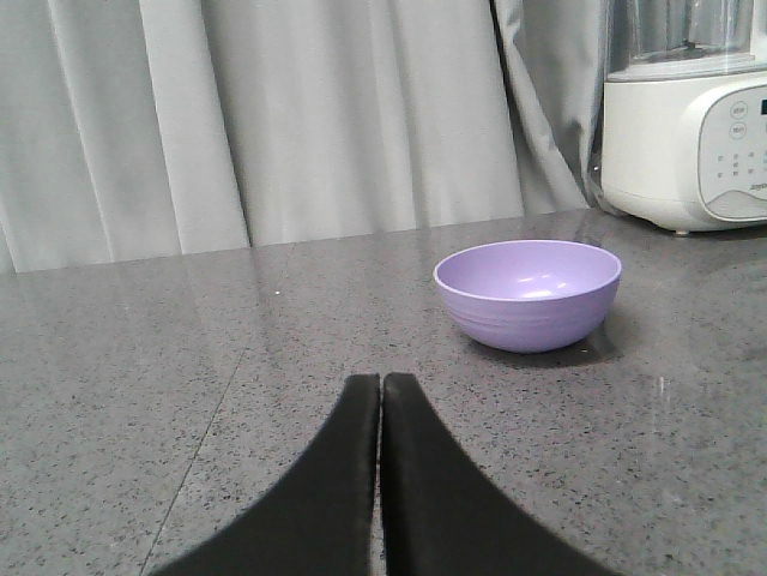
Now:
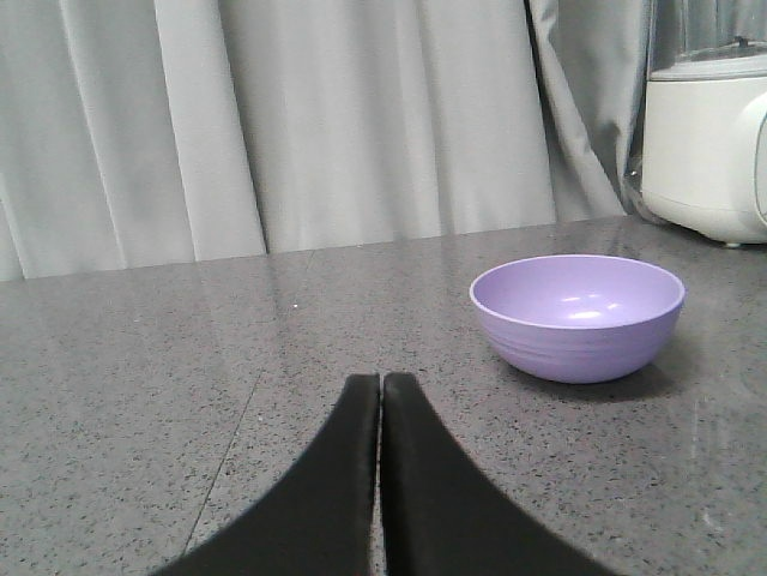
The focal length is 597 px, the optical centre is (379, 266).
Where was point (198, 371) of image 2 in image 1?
[186, 351]
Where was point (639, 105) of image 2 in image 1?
[599, 104]
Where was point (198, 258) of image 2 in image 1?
[184, 251]
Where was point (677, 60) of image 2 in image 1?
[631, 62]
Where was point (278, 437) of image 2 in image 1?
[260, 403]
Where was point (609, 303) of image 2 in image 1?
[559, 281]
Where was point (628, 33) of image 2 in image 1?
[589, 36]
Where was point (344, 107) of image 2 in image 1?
[323, 106]
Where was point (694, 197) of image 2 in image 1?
[646, 189]
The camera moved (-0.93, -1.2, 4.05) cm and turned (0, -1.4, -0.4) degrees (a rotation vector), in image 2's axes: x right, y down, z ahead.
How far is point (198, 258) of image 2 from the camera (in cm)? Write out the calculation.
Same point in image 1: (184, 251)
Lens distortion: small
Without the rotation = (184, 251) rotated by (0, 1.4, 0.4) degrees = (200, 250)
Shift in y = 250 - 258 = -8 px, too small to triangulate
Depth by eye ~ 78.6 cm
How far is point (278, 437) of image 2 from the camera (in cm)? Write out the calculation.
Same point in image 1: (260, 403)
Lens distortion: small
Without the rotation = (260, 403) rotated by (0, 1.4, 0.4) degrees = (274, 402)
Shift in y = 402 - 437 = -35 px
Pixels from centre = 402 - 266 = 136 px
Depth = (focal length * move down - pixels from centre * move ahead) / shift = (597 * (-1.2) - 136 * 4.05) / (-35) = (-716.4 - 550.8) / (-35) = -1267.2 / (-35) = 36.2 cm
